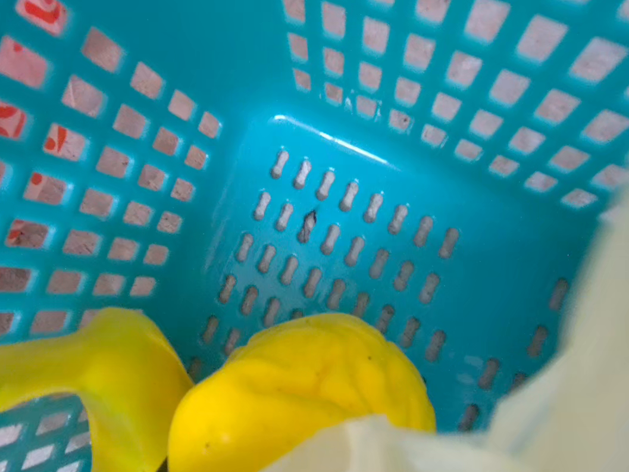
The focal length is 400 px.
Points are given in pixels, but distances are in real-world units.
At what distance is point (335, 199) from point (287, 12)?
0.058 meters

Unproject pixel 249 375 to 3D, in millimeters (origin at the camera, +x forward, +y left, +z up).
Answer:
(87, 14, -29)

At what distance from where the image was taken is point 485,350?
12.9cm

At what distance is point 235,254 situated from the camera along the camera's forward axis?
14.5 centimetres

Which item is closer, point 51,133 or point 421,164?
point 51,133

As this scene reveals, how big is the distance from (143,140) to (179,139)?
0.044 feet

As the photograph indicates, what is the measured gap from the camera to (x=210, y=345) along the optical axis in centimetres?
14.5

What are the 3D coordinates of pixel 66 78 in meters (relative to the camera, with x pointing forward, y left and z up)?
(0.090, 0.056, 0.033)

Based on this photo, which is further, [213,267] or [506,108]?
[213,267]

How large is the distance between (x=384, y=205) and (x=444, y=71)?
0.050 metres

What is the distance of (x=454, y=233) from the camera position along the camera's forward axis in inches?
5.21

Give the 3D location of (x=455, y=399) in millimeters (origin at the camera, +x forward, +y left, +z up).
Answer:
(130, -46, -50)

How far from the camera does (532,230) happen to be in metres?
0.128

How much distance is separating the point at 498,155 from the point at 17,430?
15.2cm

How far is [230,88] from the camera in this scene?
130 millimetres

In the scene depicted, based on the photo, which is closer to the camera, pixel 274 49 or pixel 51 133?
pixel 51 133

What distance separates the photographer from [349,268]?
0.451 ft

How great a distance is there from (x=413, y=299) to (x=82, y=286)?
0.333ft

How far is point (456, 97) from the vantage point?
10.1 centimetres

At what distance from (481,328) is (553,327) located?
0.071 feet

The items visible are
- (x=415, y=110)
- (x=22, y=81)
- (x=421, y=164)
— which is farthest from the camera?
(x=421, y=164)

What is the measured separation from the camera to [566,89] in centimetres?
8.5

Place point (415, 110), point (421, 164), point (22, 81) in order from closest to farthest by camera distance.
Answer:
point (22, 81) → point (415, 110) → point (421, 164)
